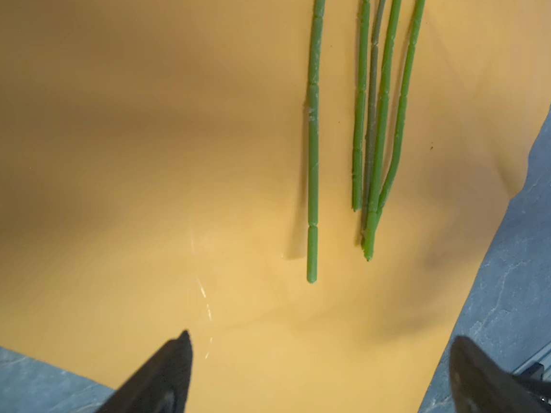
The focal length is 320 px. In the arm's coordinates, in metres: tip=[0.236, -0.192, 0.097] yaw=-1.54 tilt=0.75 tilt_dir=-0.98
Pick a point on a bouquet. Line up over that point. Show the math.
Bouquet: at (312, 115)
Spot straight below the gripper: (201, 271)
Gap right in the picture ≈ 0.063 m
Gap up in the picture ≈ 0.073 m
Picture right, in the arm's axes = (cos(yaw), sin(yaw)) = (cos(-1.54), sin(-1.54)) = (0.031, -1.000)
Picture up, in the arm's axes = (-sin(yaw), cos(yaw)) = (1.000, 0.031)
Move = gap right * picture right + gap up * picture up = 0.063 * (0.031, -1.000) + 0.073 * (1.000, 0.031) = (0.075, -0.061) m
New position = tip + move = (0.236, -0.192) + (0.075, -0.061) = (0.311, -0.253) m
Length of the move = sqrt(0.075^2 + (-0.061)^2) = 0.097 m
Lined up already (within 0.02 m)? 0.097 >= 0.02, so no
